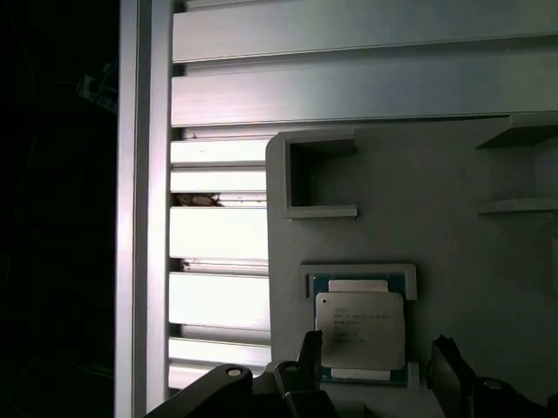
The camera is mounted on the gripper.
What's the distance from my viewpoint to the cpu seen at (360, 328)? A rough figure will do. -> Estimated at 0.16 metres.
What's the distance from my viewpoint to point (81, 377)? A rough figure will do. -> Estimated at 1.16 metres.
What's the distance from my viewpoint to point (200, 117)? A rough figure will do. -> Estimated at 0.21 metres.
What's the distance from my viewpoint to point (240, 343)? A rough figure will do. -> Estimated at 0.20 metres.
